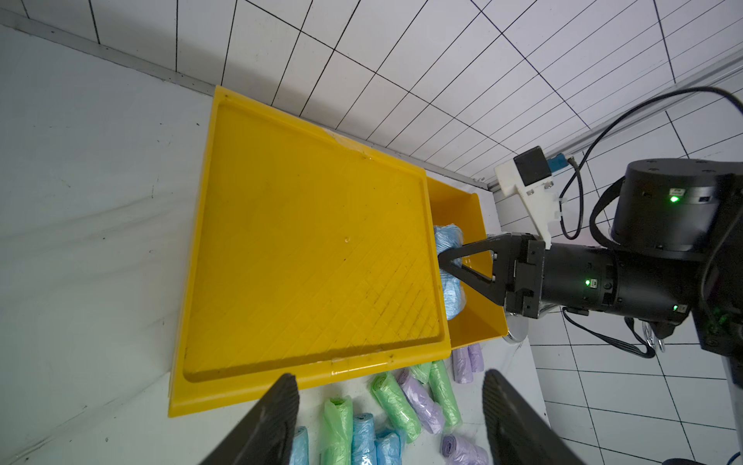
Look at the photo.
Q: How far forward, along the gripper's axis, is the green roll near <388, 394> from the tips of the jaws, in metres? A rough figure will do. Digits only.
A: 0.19
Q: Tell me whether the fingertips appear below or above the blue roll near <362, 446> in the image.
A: above
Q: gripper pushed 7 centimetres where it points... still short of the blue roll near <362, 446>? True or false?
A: true
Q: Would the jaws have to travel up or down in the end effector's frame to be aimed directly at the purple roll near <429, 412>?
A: down
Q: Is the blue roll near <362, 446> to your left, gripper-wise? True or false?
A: true
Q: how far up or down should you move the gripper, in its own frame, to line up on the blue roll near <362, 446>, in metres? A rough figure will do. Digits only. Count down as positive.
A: 0.31
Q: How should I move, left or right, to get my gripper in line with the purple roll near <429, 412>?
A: right
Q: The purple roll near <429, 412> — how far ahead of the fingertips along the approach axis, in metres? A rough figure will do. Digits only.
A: 0.20
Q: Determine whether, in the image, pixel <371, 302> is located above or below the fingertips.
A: above
